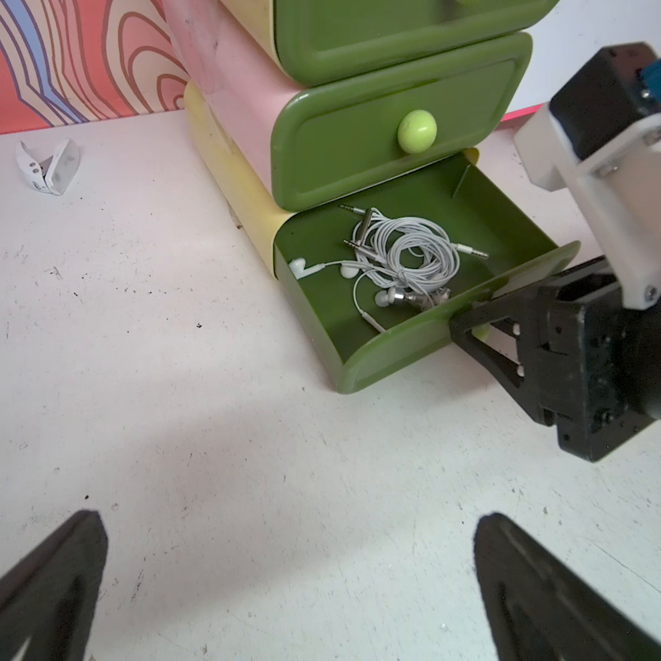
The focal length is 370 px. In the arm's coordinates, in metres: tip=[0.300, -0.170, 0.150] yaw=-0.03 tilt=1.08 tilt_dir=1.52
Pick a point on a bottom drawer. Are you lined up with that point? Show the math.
Bottom drawer: at (448, 194)
Where the gripper would land if it went straight down: (287, 571)
Error right in the picture ≈ 0.150 m
Error up in the picture ≈ 0.286 m
Picture right, in the arm's axes = (cos(yaw), sin(yaw)) = (cos(-0.03), sin(-0.03)) = (1.000, -0.030)
Picture up, in the arm's axes = (-sin(yaw), cos(yaw)) = (0.030, 1.000)
Move = error right × picture right + error up × picture up = 0.150 × (1.000, -0.030) + 0.286 × (0.030, 1.000) = (0.159, 0.281) m
Goal = tip + move = (0.300, -0.170) + (0.159, 0.281) = (0.459, 0.111) m
Distance to move = √(0.159² + 0.281²) = 0.323 m
Lined up (within 0.02 m)? 0.323 ≥ 0.02, so no
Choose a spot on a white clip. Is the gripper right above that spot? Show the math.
White clip: at (48, 175)
Where the gripper would land if it went straight down: (287, 571)
Error right in the picture ≈ -0.226 m
Error up in the picture ≈ 0.290 m
Picture right, in the arm's axes = (cos(yaw), sin(yaw)) = (cos(-0.03), sin(-0.03)) = (1.000, -0.030)
Picture up, in the arm's axes = (-sin(yaw), cos(yaw)) = (0.030, 1.000)
Move = error right × picture right + error up × picture up = -0.226 × (1.000, -0.030) + 0.290 × (0.030, 1.000) = (-0.217, 0.297) m
Goal = tip + move = (0.300, -0.170) + (-0.217, 0.297) = (0.083, 0.127) m
Distance to move = √((-0.217)² + 0.297²) = 0.368 m
Lined up (within 0.02 m)? 0.368 ≥ 0.02, so no
